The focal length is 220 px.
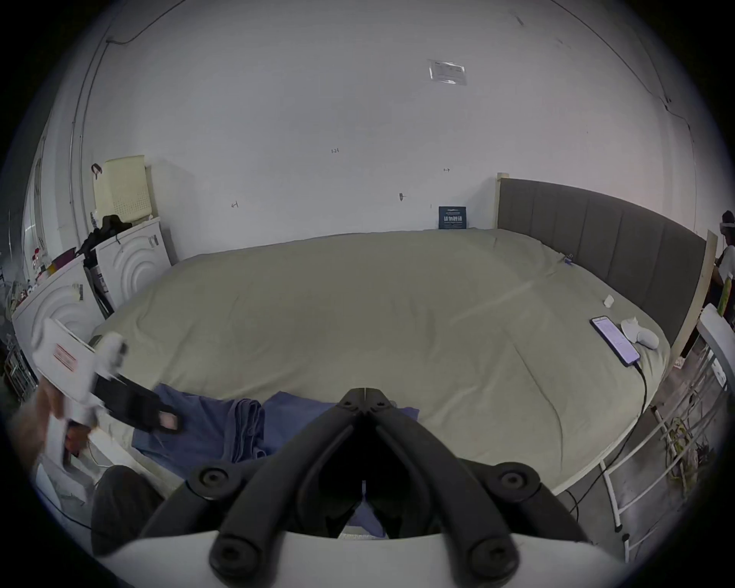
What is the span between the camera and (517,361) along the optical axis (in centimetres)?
30.4

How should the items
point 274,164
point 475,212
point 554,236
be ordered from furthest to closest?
point 475,212 → point 274,164 → point 554,236

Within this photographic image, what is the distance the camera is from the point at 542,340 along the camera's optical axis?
331mm

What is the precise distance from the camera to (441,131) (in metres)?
0.951

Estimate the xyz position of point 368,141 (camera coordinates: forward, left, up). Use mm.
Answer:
(979, -4, 818)

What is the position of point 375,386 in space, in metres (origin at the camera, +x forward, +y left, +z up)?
(0.305, -0.011, -0.136)

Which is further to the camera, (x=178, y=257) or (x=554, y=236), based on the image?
(x=178, y=257)

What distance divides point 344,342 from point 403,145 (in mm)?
1106

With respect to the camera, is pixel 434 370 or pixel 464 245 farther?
pixel 464 245

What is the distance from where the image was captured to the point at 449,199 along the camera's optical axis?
114.5 centimetres

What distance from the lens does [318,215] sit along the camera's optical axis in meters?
1.163

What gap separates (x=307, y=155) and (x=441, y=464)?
1291 mm

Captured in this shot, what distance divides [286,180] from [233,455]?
4.069ft

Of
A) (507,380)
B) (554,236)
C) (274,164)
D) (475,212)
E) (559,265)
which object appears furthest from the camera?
(475,212)

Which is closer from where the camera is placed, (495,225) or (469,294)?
(469,294)

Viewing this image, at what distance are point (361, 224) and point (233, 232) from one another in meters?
0.812

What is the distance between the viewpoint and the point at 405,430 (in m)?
0.069

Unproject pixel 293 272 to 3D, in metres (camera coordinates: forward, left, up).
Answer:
(0.703, 0.251, 0.073)

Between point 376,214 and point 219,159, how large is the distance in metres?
1.030

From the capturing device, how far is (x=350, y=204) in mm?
1146

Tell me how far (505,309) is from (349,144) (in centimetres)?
108.1

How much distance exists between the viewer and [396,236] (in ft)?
3.415

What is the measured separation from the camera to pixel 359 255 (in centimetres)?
81.3
